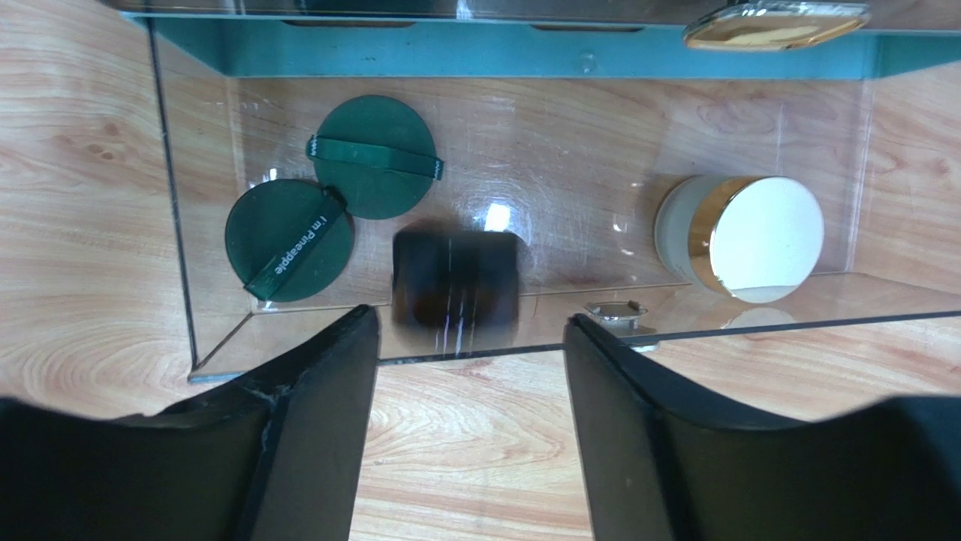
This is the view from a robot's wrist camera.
**Question:** If the dark green disc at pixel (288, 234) were nudged slightly to the right from the camera's view, would the dark green disc and the pale-rimmed round compact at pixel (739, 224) end up closer together or further apart?
**Answer:** closer together

**Question:** Hit the dark green disc sideways toward the nearest side edge of the frame. Which way is that, right or left?
**Answer:** left

**Question:** If the pale-rimmed round compact switched sides relative to the gripper, would it end up on the camera's right?
**Answer:** no

